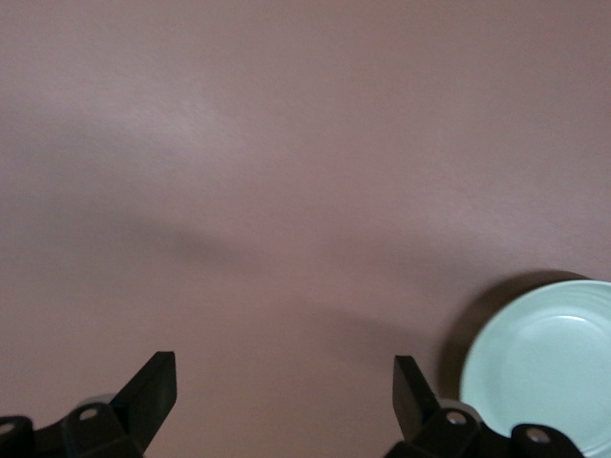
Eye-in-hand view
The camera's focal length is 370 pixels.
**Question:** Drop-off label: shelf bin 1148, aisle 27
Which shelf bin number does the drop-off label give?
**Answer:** Shelf bin 1148

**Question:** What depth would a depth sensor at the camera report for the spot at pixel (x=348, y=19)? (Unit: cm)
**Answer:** 31.3 cm.

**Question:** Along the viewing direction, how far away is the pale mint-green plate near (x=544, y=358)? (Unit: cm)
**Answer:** 33.6 cm.

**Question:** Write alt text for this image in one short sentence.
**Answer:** Black gripper fingers above a pinkish surface with a pale green dish at the right edge.

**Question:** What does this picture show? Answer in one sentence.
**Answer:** A pale mint-green dish sits at the lower right of a plain pinkish surface, with two black gripper fingers reaching in from the bottom edge.

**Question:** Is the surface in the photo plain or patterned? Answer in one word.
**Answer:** Plain

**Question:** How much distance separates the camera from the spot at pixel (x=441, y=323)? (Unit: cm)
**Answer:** 34.2 cm.

